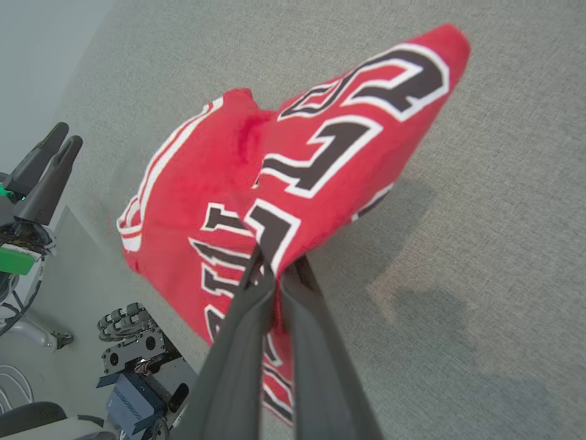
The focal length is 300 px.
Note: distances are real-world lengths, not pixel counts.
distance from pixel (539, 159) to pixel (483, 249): 6.3 cm
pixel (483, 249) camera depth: 18.9 cm
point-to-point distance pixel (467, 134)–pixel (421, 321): 12.5 cm
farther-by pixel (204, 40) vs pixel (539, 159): 12.5 cm
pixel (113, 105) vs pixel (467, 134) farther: pixel (113, 105)
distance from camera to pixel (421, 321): 19.5 cm
